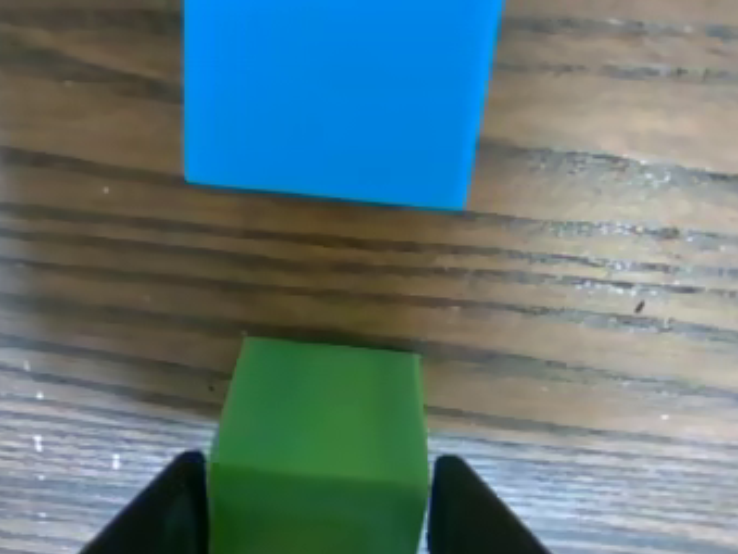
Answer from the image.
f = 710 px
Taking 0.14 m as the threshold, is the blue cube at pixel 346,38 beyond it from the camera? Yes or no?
No.
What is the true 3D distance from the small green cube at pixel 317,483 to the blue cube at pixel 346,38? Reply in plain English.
Straight-line distance, the small green cube at pixel 317,483 to the blue cube at pixel 346,38: 0.049 m.
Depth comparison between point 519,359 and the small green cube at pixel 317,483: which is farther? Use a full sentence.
Looking at point 519,359 and the small green cube at pixel 317,483, the one further back is point 519,359.
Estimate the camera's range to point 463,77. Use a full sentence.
The scene depth at point 463,77 is 0.064 m.
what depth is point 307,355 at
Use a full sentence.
The scene depth at point 307,355 is 0.101 m.
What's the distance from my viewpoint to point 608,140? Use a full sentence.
In this image, the depth of point 608,140 is roughly 0.091 m.
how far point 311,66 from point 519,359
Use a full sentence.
The estimated distance from point 519,359 to point 311,66 is 0.059 m.
